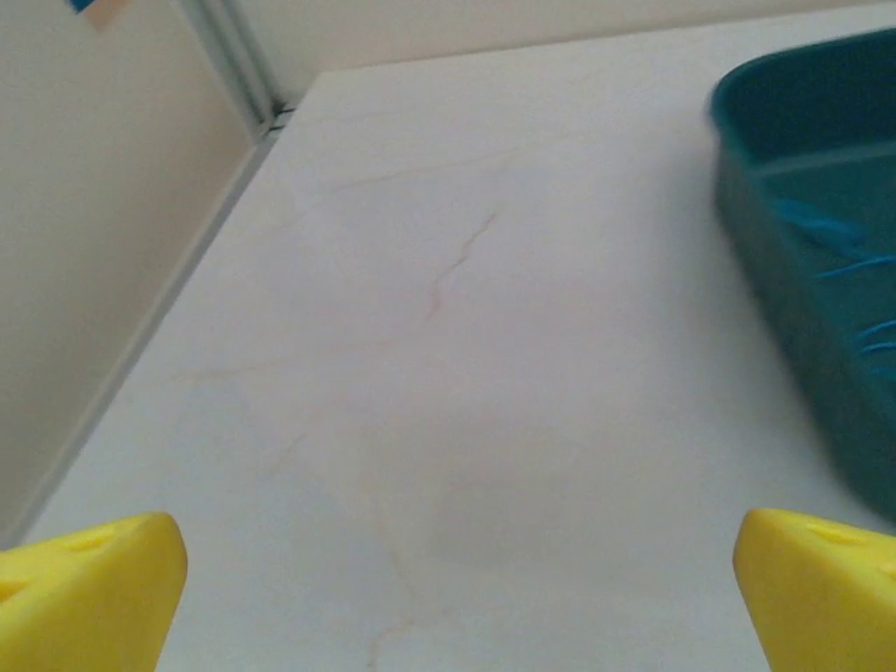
How far must the end effector travel sideways and vertically to aim directly at the teal bin at pixel (804, 118)?
0.189 meters to the right, then 0.050 meters up
Would the gripper still be short of the teal bin at pixel (804, 118) after advancing 0.1 meters in the direction it points? (Y/N)
Y
